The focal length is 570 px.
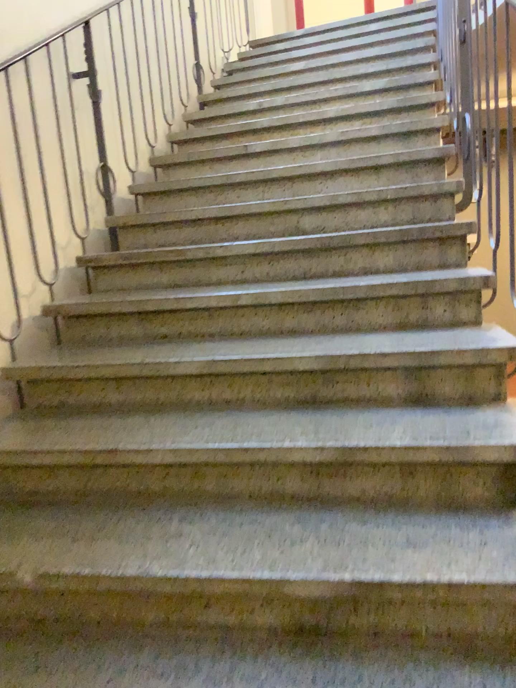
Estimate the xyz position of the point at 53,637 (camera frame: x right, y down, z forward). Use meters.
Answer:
(-0.47, 0.69, 1.31)

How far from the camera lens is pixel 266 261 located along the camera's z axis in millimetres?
2291

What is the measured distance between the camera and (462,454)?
4.45 ft

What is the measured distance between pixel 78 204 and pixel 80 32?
0.80 metres

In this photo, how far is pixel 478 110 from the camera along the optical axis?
1.87m

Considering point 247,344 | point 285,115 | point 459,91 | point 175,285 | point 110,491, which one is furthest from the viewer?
point 285,115

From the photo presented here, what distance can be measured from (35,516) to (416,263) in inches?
60.5

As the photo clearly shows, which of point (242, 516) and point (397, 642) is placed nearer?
point (397, 642)

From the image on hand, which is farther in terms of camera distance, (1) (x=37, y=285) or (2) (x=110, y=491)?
(1) (x=37, y=285)

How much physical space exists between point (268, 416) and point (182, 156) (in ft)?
7.28

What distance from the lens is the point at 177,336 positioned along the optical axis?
1982 millimetres

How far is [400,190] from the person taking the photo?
2443 mm

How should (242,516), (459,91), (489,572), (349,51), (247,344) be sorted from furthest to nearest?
(349,51), (459,91), (247,344), (242,516), (489,572)

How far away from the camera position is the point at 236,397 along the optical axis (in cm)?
180

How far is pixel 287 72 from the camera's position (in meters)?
4.23

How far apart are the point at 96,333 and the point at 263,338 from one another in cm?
69

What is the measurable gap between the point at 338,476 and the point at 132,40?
2.79m

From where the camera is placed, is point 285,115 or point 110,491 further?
point 285,115

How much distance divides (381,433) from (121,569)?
0.71 meters

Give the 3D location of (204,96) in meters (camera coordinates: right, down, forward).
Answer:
(-0.39, -1.76, 4.19)

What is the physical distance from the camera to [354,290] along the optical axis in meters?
1.99

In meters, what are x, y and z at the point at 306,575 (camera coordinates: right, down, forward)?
(0.11, 0.51, 1.21)

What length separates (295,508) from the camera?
147 centimetres
